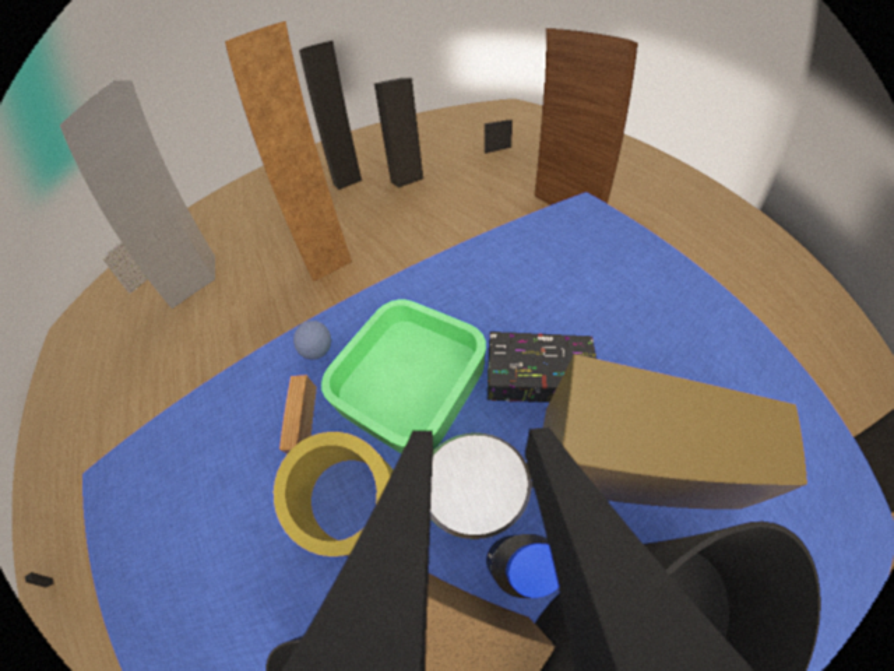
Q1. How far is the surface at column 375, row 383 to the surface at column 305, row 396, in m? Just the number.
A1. 0.071

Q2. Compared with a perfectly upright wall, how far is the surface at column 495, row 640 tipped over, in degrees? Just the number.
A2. 90

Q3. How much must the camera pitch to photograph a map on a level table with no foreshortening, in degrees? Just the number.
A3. 37

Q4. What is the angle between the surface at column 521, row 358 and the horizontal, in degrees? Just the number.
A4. 0

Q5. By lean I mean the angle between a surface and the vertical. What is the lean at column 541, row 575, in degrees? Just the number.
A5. 90

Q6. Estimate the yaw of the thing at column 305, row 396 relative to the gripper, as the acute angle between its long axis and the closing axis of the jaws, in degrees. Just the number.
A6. 85

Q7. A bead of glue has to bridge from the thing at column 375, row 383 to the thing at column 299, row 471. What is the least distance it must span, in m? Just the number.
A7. 0.013

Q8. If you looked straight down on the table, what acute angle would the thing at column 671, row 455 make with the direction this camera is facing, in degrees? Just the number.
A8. 68

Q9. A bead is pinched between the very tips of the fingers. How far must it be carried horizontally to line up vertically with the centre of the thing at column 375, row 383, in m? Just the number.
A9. 0.134

